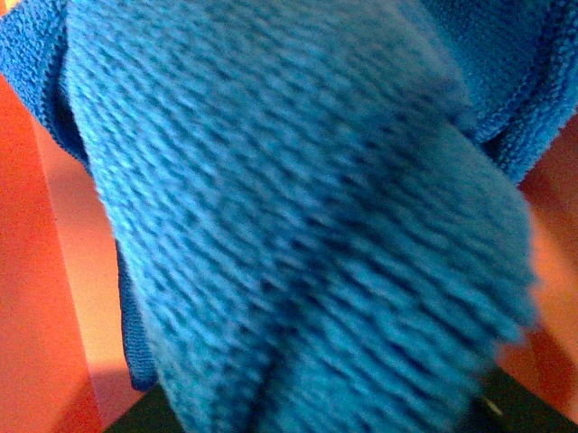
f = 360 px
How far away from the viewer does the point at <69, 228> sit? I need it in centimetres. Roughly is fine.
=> 19 centimetres
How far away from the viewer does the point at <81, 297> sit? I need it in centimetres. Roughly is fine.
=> 19 centimetres
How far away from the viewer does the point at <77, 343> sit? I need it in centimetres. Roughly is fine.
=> 19 centimetres
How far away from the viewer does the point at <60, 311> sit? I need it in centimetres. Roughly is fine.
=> 19 centimetres
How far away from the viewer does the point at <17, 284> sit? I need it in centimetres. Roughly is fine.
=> 17 centimetres
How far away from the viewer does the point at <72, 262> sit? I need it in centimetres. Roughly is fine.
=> 19 centimetres
